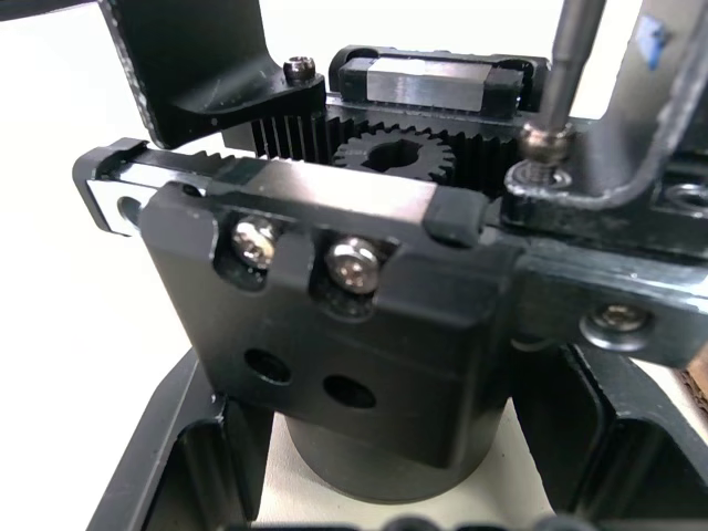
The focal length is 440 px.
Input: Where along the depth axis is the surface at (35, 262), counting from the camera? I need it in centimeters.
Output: 13.7 centimeters
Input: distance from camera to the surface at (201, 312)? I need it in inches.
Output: 1.9 inches
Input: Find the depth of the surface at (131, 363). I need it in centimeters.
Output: 10.6 centimeters
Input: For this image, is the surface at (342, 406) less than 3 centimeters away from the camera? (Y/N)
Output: N
